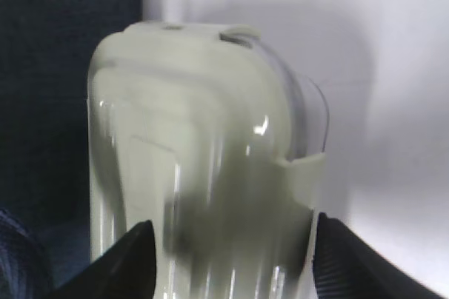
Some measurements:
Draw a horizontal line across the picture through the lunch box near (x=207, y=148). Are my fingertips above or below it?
Below.
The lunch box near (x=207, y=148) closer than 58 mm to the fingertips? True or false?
True.
